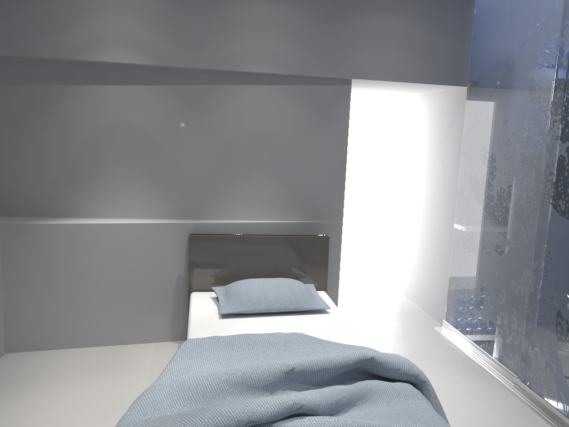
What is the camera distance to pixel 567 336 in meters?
2.75

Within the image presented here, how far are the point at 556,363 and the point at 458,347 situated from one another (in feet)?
3.30

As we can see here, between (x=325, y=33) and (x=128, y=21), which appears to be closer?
(x=128, y=21)

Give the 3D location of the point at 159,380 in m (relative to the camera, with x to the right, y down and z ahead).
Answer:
(-0.57, 0.75, 2.22)

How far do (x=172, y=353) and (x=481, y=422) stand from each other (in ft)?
6.69

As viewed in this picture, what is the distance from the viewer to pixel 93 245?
3.42 m

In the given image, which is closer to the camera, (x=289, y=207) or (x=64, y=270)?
(x=64, y=270)

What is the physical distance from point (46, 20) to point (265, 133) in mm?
1642

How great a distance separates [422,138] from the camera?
15.4 feet

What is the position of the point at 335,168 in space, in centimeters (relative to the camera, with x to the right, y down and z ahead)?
(40, -35, 383)

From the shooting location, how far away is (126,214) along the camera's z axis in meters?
3.63

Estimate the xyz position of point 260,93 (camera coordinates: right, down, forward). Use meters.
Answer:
(-0.17, -0.89, 3.65)

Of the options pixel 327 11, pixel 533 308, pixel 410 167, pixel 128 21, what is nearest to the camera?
pixel 533 308

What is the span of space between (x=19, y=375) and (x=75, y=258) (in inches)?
31.4

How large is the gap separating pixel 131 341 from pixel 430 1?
3377 millimetres

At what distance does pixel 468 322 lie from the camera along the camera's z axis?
3806 millimetres

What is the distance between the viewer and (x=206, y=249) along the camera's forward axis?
11.6ft

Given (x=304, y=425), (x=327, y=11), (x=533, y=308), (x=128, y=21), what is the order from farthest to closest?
1. (x=327, y=11)
2. (x=128, y=21)
3. (x=533, y=308)
4. (x=304, y=425)

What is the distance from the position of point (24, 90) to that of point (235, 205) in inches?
65.2

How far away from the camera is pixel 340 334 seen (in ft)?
9.40

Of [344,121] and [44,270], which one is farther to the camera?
[344,121]

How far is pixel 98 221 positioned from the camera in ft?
11.5

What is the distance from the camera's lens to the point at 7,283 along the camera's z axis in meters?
3.31
